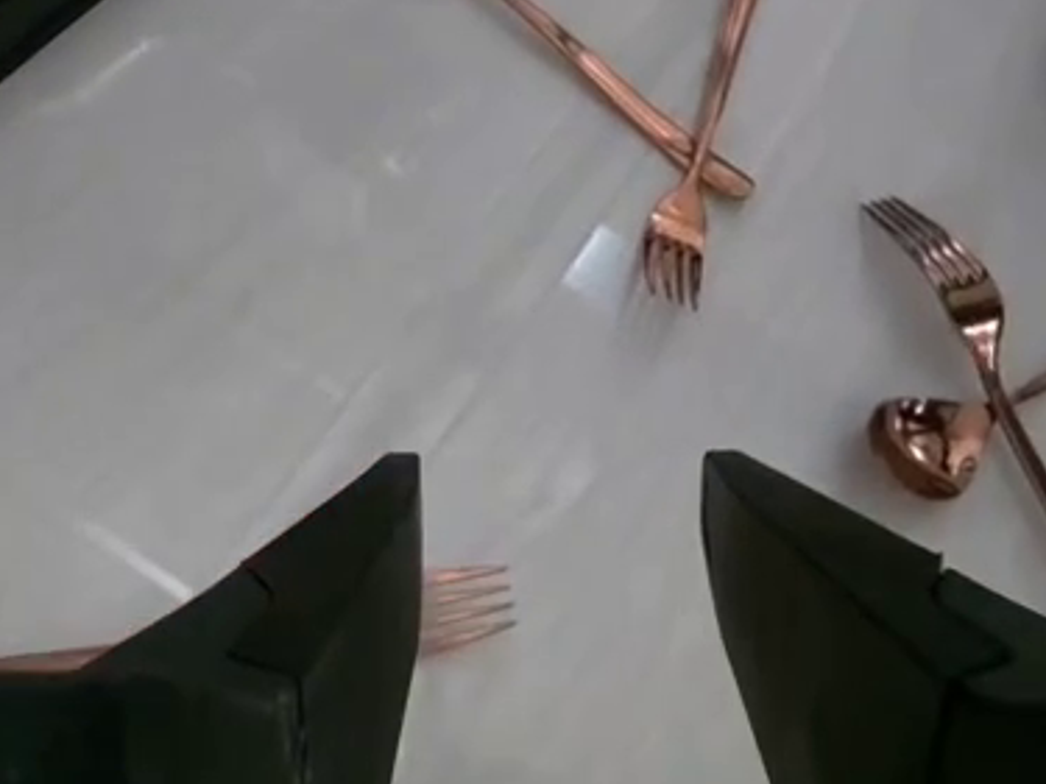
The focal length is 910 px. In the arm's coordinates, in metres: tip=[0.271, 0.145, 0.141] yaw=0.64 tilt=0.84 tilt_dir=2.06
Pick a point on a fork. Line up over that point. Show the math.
Fork: pixel (958, 274)
Going straight down, the gripper lands at: (435, 670)
Error right in the picture ≈ 0.171 m
Error up in the picture ≈ 0.127 m
Picture right, in the arm's axes = (cos(yaw), sin(yaw)) = (cos(0.64), sin(0.64)) = (0.802, 0.597)
Picture up, in the arm's axes = (-sin(yaw), cos(yaw)) = (-0.597, 0.802)
Move = error right × picture right + error up × picture up = 0.171 × (0.802, 0.597) + 0.127 × (-0.597, 0.802) = (0.061, 0.204) m
Target = tip + move = (0.271, 0.145) + (0.061, 0.204) = (0.332, 0.349) m
Length of the move = √(0.061² + 0.204²) = 0.213 m
Lined up before the move (within 0.02 m)? 0.213 ≥ 0.02, so no
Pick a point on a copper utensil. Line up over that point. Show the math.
Copper utensil: pixel (467, 604)
Going straight down, the gripper lands at: (435, 670)
Error right in the picture ≈ 0.008 m
Error up in the picture ≈ 0.018 m
Picture right, in the arm's axes = (cos(yaw), sin(yaw)) = (cos(0.64), sin(0.64)) = (0.802, 0.597)
Picture up, in the arm's axes = (-sin(yaw), cos(yaw)) = (-0.597, 0.802)
Move = error right × picture right + error up × picture up = 0.008 × (0.802, 0.597) + 0.018 × (-0.597, 0.802) = (-0.004, 0.019) m
Target = tip + move = (0.271, 0.145) + (-0.004, 0.019) = (0.267, 0.164) m
Length of the move = √((-0.004)² + 0.019²) = 0.019 m
Lined up before the move (within 0.02 m)? 0.019 < 0.02, so yes
